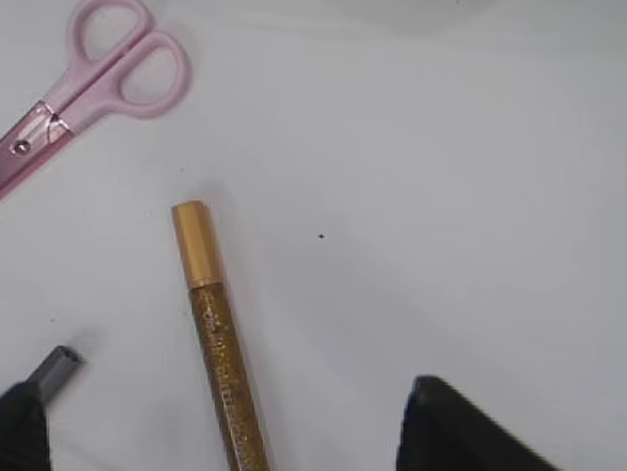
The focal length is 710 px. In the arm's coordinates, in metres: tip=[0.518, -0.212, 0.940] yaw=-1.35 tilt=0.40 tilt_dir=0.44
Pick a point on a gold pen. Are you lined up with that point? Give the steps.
Gold pen: at (225, 365)
Where the gripper would land: (248, 302)
Offset right in the image ≈ -0.008 m
Offset up in the image ≈ -0.022 m
Image right, in the arm's axes = (cos(yaw), sin(yaw)) = (cos(-1.35), sin(-1.35)) = (0.219, -0.976)
Image up, in the arm's axes = (-sin(yaw), cos(yaw)) = (0.976, 0.219)
Move = offset right × image right + offset up × image up = -0.008 × (0.219, -0.976) + (-0.022) × (0.976, 0.219) = (-0.023, 0.003) m
Target = tip + move = (0.518, -0.212) + (-0.023, 0.003) = (0.495, -0.209) m
Distance to move = √((-0.023)² + 0.003²) = 0.023 m
Lined up (within 0.02 m)? 0.023 ≥ 0.02, so no
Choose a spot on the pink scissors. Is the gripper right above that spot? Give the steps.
Pink scissors: at (86, 95)
Where the gripper would land: (248, 302)
Offset right in the image ≈ -0.063 m
Offset up in the image ≈ 0.081 m
Image right, in the arm's axes = (cos(yaw), sin(yaw)) = (cos(-1.35), sin(-1.35)) = (0.219, -0.976)
Image up, in the arm's axes = (-sin(yaw), cos(yaw)) = (0.976, 0.219)
Move = offset right × image right + offset up × image up = -0.063 × (0.219, -0.976) + 0.081 × (0.976, 0.219) = (0.065, 0.079) m
Target = tip + move = (0.518, -0.212) + (0.065, 0.079) = (0.583, -0.133) m
Distance to move = √(0.065² + 0.079²) = 0.102 m
Lined up (within 0.02 m)? 0.102 ≥ 0.02, so no
